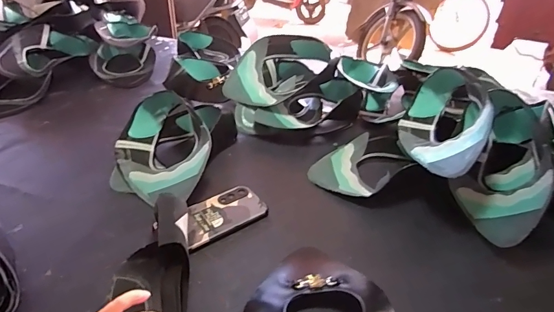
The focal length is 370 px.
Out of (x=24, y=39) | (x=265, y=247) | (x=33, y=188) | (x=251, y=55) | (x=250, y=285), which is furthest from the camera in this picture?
(x=24, y=39)

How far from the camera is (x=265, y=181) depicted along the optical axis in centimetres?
65.6

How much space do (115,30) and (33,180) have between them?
0.690 m

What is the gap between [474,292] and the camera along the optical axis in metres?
0.474

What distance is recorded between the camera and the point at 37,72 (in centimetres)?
93.3

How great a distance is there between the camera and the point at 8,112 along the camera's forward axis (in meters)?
0.837

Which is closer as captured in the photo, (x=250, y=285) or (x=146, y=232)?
(x=250, y=285)

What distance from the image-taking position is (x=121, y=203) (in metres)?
0.596

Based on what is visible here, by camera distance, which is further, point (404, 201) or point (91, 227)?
point (404, 201)

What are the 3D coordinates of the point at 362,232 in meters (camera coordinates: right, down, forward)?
(0.128, 0.113, 0.559)

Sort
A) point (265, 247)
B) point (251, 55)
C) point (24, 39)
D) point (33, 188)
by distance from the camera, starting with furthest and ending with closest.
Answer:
1. point (24, 39)
2. point (251, 55)
3. point (33, 188)
4. point (265, 247)

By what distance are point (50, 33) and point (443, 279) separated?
105.7 cm

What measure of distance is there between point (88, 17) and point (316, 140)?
2.489 ft

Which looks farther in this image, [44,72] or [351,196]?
[44,72]

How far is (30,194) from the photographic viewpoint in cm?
60.5

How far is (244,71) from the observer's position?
32.49 inches

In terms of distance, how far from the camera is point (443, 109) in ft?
2.375

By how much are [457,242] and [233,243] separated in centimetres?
32.8

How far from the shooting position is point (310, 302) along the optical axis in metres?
0.454

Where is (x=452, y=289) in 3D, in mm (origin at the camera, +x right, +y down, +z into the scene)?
(221, 168, 473)

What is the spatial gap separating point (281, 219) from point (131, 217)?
0.228 meters

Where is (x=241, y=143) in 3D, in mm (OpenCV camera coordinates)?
(-72, -25, 751)

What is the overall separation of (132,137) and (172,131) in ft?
0.287
